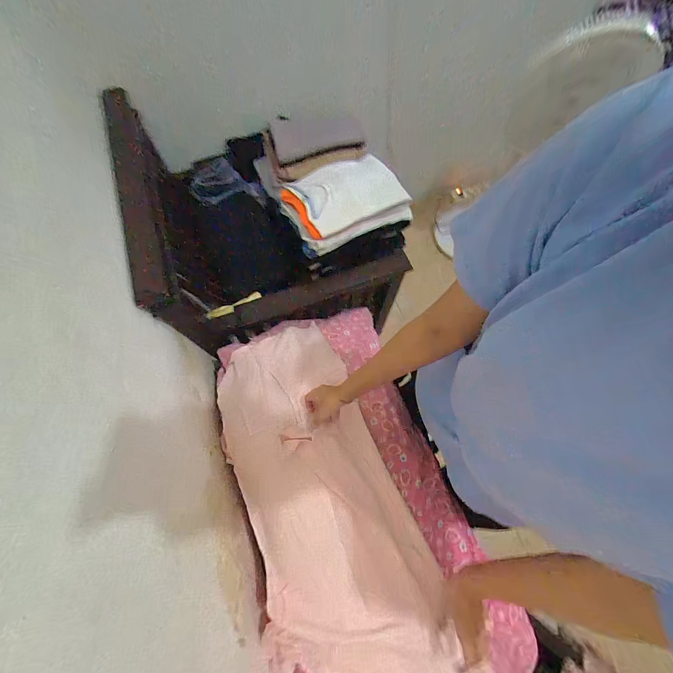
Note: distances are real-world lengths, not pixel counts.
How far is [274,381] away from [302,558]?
368mm

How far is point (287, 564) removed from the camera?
0.596 metres

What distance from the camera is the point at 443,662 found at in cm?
51.5

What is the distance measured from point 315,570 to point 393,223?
84.5cm

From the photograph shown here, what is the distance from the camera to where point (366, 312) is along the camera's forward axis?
92.6 centimetres

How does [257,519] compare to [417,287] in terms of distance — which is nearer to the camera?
[257,519]

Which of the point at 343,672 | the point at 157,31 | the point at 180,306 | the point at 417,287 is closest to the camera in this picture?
the point at 343,672

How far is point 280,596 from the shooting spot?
1.922 ft

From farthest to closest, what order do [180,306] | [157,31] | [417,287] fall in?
[417,287] → [180,306] → [157,31]

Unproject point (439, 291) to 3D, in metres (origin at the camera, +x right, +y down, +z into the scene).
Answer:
(0.385, -0.167, 1.114)

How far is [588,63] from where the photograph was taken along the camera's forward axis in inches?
27.24

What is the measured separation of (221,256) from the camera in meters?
0.793

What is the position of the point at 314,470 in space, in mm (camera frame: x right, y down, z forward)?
(-45, 271, 605)

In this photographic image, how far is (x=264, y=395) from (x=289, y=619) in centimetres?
42.8

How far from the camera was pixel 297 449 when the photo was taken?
0.610m

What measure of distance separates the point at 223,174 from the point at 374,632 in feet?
4.224

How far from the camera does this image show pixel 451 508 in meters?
0.626

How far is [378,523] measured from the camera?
580 mm

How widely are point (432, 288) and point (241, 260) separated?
2.213ft

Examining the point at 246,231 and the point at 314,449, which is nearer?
the point at 314,449

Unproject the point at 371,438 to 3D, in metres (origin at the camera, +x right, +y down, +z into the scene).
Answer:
(0.075, 0.218, 0.637)

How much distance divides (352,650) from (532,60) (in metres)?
1.221
